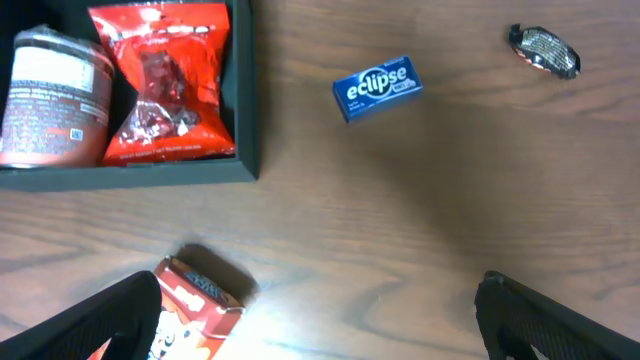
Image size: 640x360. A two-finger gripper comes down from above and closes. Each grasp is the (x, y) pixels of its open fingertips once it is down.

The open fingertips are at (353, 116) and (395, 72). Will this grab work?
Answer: No

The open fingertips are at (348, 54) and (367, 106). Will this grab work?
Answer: No

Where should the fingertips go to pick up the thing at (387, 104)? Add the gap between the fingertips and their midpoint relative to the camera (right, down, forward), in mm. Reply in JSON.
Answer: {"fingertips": [[362, 68], [387, 120]], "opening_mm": 58, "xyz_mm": [56, -82, 316]}

